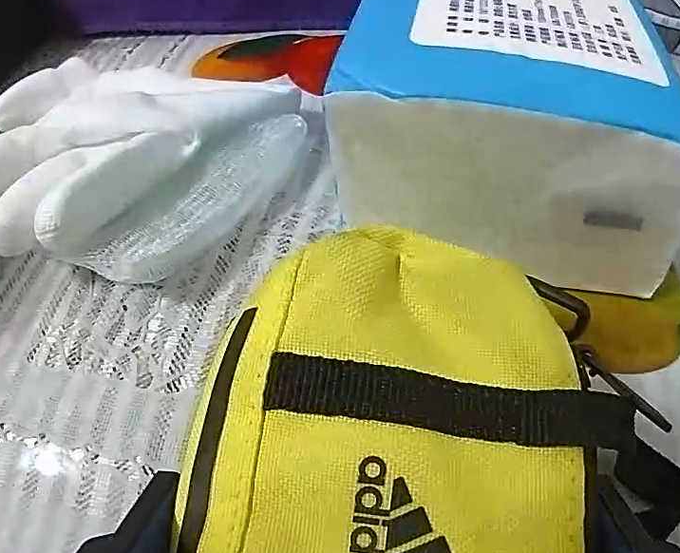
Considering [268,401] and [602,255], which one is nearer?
[268,401]

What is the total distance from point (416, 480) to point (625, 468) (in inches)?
1.98

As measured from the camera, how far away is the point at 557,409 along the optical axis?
0.311ft

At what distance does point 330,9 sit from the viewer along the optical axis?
254 millimetres

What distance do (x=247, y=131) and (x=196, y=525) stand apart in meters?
0.136

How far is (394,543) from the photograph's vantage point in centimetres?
8.1

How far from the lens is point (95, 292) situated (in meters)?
0.160

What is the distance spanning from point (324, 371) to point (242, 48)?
201 millimetres

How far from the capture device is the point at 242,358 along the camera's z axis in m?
0.100

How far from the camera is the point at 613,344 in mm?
137

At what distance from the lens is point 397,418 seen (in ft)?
0.302

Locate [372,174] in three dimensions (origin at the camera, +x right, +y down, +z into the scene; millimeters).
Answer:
(7, -24, 134)

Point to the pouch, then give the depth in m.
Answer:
(400, 518), 0.083 m

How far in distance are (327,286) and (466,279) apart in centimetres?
2.7

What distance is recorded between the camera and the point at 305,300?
10.4cm

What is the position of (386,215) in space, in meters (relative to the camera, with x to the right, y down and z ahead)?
(0.011, -0.015, 0.144)

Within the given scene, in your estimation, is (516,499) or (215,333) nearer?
(516,499)

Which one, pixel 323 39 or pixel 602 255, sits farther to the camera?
pixel 323 39
